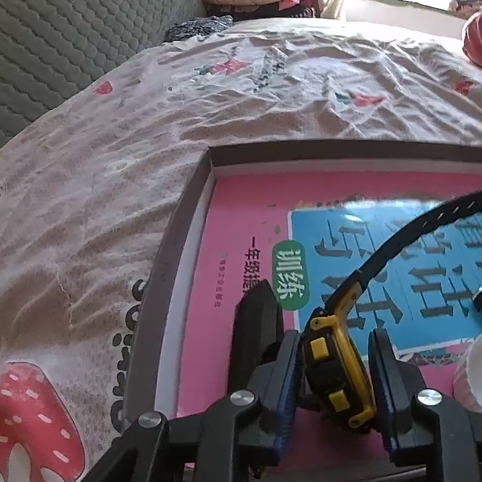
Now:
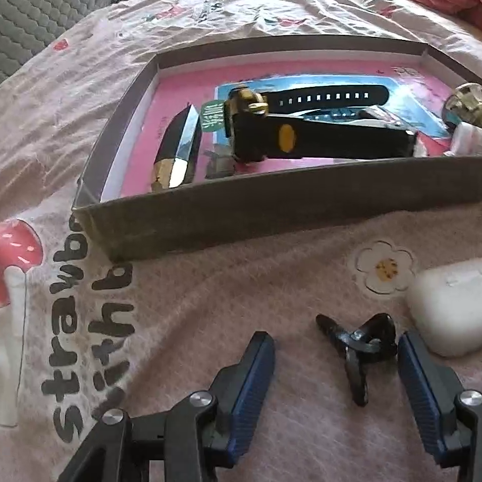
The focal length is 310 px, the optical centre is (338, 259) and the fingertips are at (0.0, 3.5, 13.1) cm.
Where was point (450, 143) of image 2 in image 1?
out of view
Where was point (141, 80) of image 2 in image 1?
[191, 191]
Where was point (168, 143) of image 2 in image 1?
[245, 350]
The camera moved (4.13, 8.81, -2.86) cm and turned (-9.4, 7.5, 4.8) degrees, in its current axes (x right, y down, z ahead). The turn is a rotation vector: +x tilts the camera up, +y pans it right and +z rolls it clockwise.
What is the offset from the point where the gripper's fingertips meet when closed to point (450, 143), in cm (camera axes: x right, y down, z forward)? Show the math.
In image 1: out of view, so can't triangulate
Depth by eye ~ 18.9 cm
Right of the camera ~ 7.6 cm
Down from the camera ~ -7.9 cm
Offset = (right, down, depth) - fingertips = (7.6, -7.9, 18.9) - (0.0, 3.5, 13.1) = (7.6, -11.4, 5.8) cm
Would closing now pinch that exact spot? no
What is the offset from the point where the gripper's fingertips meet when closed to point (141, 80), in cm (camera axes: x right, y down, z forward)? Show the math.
In image 1: (191, 191)
Lens distortion: too large to triangulate
Depth by eye ~ 18.5 cm
Right of the camera ~ -16.3 cm
Down from the camera ~ -14.8 cm
Offset = (right, down, depth) - fingertips = (-16.3, -14.8, 18.5) - (0.0, 3.5, 13.1) = (-16.3, -18.3, 5.4) cm
Would closing now pinch that exact spot? no
